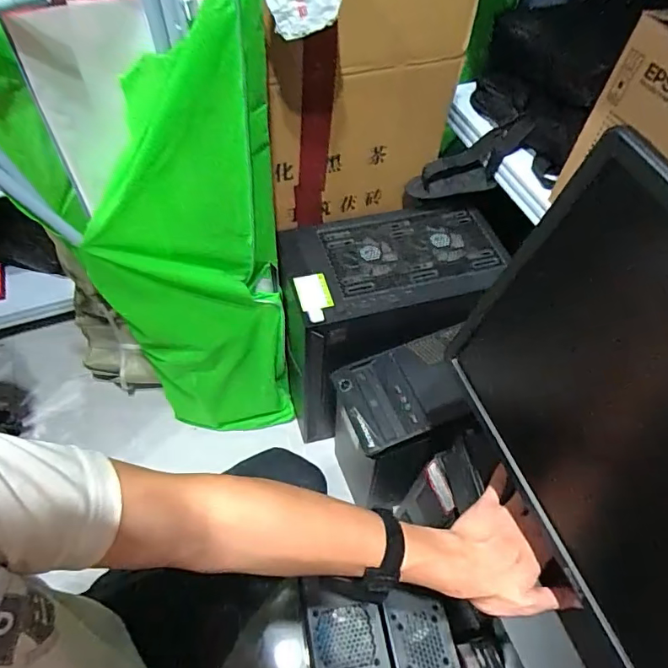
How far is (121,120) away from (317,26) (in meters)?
0.264

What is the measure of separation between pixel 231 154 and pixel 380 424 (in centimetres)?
45.3

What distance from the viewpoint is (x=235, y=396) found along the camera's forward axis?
3.364 feet

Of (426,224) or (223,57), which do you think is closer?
(223,57)

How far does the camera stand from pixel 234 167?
678mm

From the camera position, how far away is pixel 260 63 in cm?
58.8

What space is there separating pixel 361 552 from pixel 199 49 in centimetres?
56.0

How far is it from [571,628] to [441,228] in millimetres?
621

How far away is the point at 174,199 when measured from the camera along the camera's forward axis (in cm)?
68.5

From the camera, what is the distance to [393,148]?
2.718 ft

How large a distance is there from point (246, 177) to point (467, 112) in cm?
47.0

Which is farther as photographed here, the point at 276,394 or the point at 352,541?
the point at 276,394

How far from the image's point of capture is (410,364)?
0.802 meters

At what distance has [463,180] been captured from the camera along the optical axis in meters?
0.869

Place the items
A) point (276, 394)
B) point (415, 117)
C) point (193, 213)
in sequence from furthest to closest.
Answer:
point (276, 394)
point (415, 117)
point (193, 213)

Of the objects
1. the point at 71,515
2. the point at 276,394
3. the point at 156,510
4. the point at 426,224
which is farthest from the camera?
the point at 276,394

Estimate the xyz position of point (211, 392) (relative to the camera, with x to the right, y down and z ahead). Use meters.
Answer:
(-0.250, 0.119, 0.996)

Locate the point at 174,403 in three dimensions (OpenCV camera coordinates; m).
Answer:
(-0.347, 0.151, 1.061)

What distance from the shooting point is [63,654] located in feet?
1.082

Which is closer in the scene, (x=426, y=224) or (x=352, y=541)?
(x=352, y=541)

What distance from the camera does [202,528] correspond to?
0.387 m

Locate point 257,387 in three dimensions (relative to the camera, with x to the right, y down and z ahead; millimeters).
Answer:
(-160, 112, 1025)

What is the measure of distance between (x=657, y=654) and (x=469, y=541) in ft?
0.860
